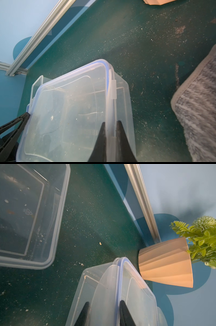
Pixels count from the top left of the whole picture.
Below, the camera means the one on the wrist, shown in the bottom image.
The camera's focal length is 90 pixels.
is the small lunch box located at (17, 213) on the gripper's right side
no

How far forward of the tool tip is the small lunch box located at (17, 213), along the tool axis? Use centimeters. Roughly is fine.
Something like 5 centimeters.

